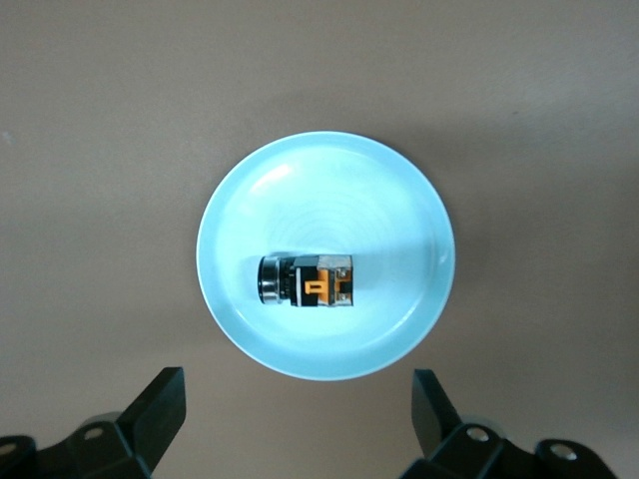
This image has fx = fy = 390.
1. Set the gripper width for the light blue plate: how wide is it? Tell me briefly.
It measures about 18.5 centimetres.
